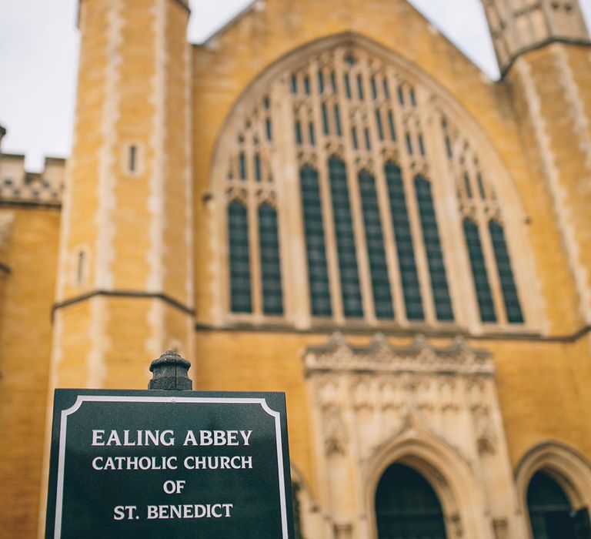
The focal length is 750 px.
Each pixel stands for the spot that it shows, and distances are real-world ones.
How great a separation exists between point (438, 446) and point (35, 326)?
22.4ft

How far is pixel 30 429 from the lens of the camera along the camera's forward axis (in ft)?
37.6

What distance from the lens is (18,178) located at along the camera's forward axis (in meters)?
13.6

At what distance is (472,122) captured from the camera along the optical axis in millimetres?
16266

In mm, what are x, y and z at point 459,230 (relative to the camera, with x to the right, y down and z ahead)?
(3244, -771, 14938)

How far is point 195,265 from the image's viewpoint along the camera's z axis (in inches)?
512

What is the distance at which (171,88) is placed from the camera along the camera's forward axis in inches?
531

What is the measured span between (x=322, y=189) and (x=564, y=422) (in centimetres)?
617

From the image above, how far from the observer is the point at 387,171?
1548cm

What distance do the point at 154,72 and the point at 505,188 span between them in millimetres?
7552

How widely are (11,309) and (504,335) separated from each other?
8.69 meters

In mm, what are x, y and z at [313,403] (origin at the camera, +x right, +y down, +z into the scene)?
(288, 2125, 11984)

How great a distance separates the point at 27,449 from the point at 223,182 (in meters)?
5.88

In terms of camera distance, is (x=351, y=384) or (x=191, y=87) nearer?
(x=351, y=384)

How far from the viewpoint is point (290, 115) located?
50.2 ft

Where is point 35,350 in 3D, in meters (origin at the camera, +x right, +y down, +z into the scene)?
(-4.20, 1.31, 12.13)

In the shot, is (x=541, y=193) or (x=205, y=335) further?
(x=541, y=193)

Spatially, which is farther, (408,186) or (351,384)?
(408,186)

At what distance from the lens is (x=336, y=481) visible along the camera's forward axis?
11.5 m

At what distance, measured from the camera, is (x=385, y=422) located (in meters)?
12.1

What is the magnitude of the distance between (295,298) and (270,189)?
7.78ft
